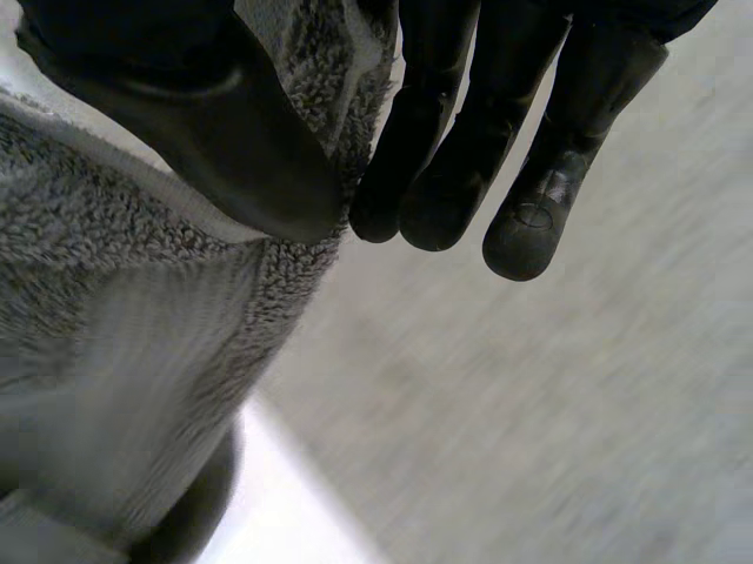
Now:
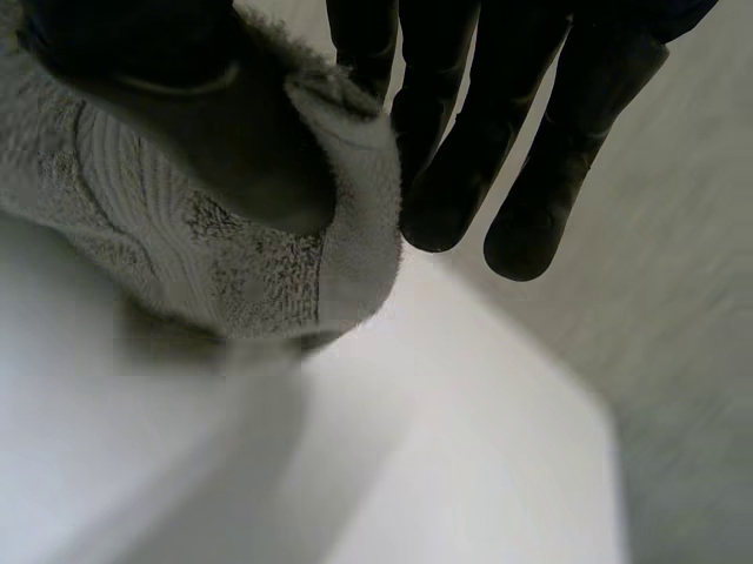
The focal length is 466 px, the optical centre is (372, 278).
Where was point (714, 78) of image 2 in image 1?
[579, 264]
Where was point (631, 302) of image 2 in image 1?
[470, 498]
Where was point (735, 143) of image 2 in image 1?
[593, 338]
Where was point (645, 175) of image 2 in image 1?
[502, 351]
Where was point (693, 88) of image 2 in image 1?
[559, 269]
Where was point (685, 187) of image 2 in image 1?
[541, 374]
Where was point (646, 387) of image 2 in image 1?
out of view
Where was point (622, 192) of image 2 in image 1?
[477, 365]
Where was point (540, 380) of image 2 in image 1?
out of view
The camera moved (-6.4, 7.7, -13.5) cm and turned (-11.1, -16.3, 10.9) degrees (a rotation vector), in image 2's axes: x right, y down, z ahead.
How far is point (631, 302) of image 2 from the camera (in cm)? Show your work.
In image 1: (470, 498)
Lens distortion: small
Without the rotation = (470, 498) rotated by (11.1, 16.3, -10.9) degrees = (644, 379)
Parallax in y = 379 − 302 = 77 px
Pixels from centre = 379 − 278 = 101 px
Depth = (focal length × move down − pixels from centre × move ahead) / parallax = (466 × 7.7 − 101 × (-13.5)) / 77 = (3588.2 − (-1363.5)) / 77 = 4951.7 / 77 = 64.3 cm
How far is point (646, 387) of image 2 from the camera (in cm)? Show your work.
In image 1: out of view, so can't triangulate
Estimated depth ≈ 65.0 cm
